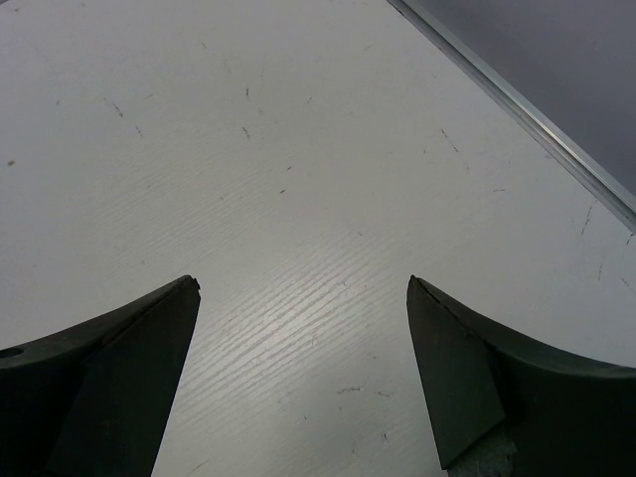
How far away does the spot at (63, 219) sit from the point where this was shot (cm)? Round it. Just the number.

34

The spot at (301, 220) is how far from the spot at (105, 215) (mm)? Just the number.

172

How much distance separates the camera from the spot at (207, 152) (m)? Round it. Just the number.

0.34

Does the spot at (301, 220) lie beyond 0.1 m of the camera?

yes

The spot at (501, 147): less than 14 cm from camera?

no

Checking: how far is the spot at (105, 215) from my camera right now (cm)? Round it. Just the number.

33

